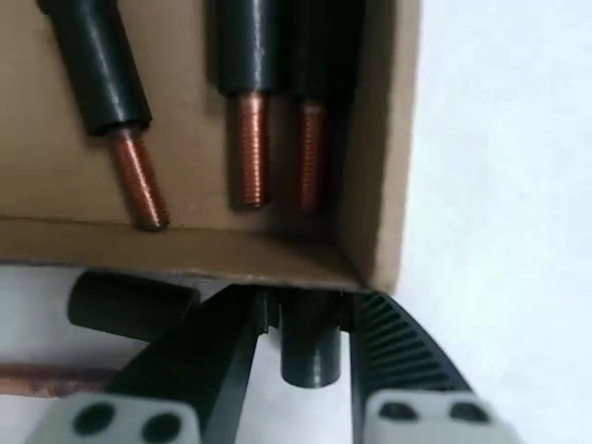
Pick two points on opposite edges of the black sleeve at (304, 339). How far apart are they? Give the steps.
True size ≈ 1.7 cm
Edges: (281, 339), (341, 339)
Size in pixels = 341 − 281 = 60 px
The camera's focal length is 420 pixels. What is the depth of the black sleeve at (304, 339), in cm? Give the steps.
Distance from the camera = focal length × true size / size in pixels = 420 × 1.7 / 60 = 11.9 cm
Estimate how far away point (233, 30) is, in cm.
10.3
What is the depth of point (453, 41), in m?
0.11
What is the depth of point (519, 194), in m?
0.12
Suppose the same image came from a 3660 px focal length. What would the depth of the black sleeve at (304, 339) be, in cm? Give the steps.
Distance from the camera = focal length × true size / size in pixels = 3660 × 1.7 / 60 = 103.7 cm
